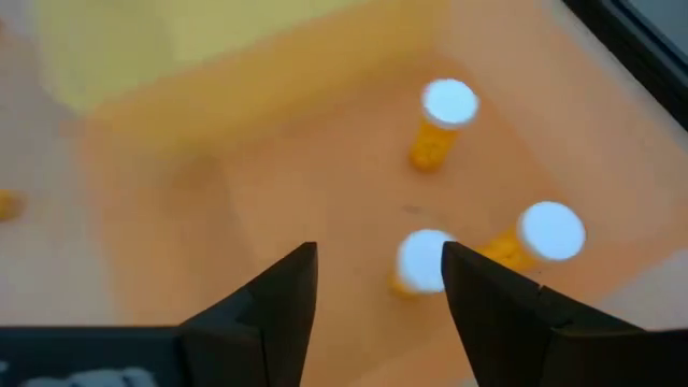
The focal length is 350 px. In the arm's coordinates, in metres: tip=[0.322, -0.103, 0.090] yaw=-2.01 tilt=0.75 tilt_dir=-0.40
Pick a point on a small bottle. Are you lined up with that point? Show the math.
Small bottle: pixel (449, 98)
Going straight down, the gripper lands at: (369, 292)
Offset right in the image ≈ 0.041 m
Offset up in the image ≈ 0.088 m
Image right, in the arm's axes = (cos(yaw), sin(yaw)) = (cos(-2.01), sin(-2.01)) = (-0.425, -0.905)
Image up, in the arm's axes = (-sin(yaw), cos(yaw)) = (0.905, -0.425)
Move = offset right × image right + offset up × image up = 0.041 × (-0.425, -0.905) + 0.088 × (0.905, -0.425) = (0.062, -0.075) m
Target = tip + move = (0.322, -0.103) + (0.062, -0.075) = (0.384, -0.178) m
Length of the move = √(0.062² + (-0.075)²) = 0.097 m
Lined up (within 0.02 m)? 0.097 ≥ 0.02, so no
